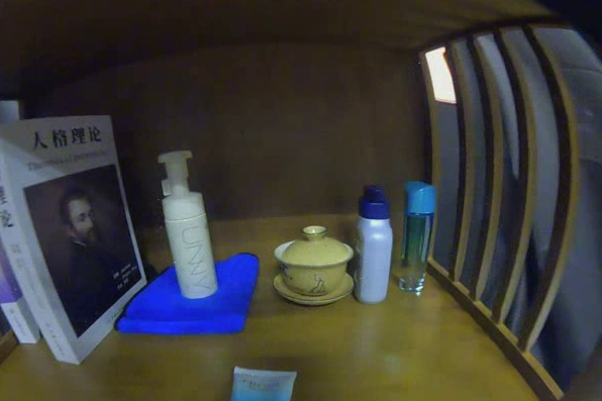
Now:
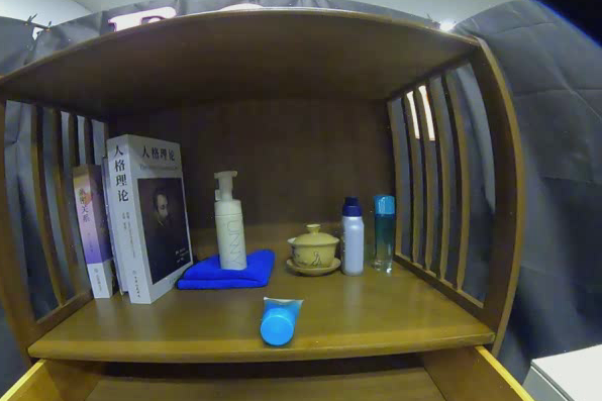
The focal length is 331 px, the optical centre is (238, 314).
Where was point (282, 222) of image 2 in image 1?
[270, 216]
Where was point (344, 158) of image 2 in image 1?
[359, 123]
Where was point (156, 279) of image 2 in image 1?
[82, 327]
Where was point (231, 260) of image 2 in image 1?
[193, 283]
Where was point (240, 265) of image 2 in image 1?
[208, 289]
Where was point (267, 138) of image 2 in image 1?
[243, 96]
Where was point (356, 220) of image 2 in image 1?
[380, 225]
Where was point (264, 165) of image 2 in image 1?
[242, 132]
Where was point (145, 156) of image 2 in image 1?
[40, 147]
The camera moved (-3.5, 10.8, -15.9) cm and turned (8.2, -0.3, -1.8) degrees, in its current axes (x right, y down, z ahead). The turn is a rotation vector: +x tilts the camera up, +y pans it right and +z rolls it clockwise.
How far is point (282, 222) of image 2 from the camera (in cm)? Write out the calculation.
Same point in image 1: (270, 216)
Lens distortion: too large to triangulate
Depth: about 57.2 cm
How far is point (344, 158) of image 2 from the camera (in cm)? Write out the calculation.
Same point in image 1: (359, 123)
Lens distortion: too large to triangulate
Depth: about 50.8 cm
